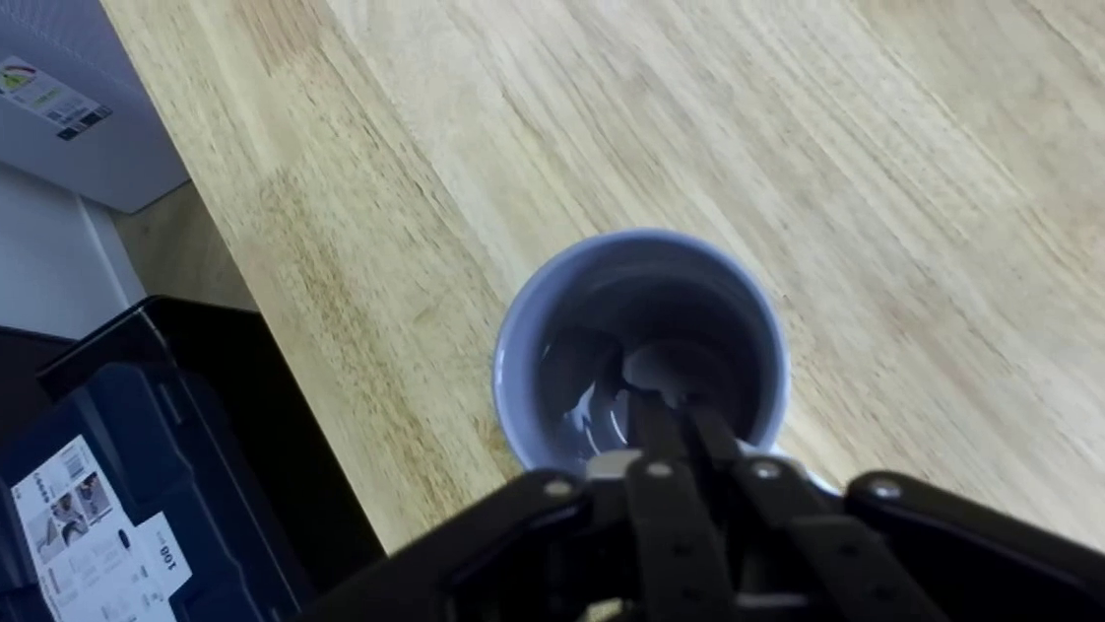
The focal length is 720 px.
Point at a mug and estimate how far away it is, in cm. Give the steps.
Position in the image: (516, 333)
Endpoints: (494, 367), (781, 328)
Span in pixels = √((781 - 494)² + (367 - 328)²) = 290 px
Actual span ≈ 8.1 cm
Distance = focal length × actual span / span in pixels = 720 × 8.1 / 290 = 20.1 cm
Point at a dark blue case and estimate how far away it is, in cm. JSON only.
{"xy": [195, 492], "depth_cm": 63.7}
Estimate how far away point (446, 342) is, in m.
0.36
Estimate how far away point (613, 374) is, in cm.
31.6
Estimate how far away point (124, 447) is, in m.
0.66
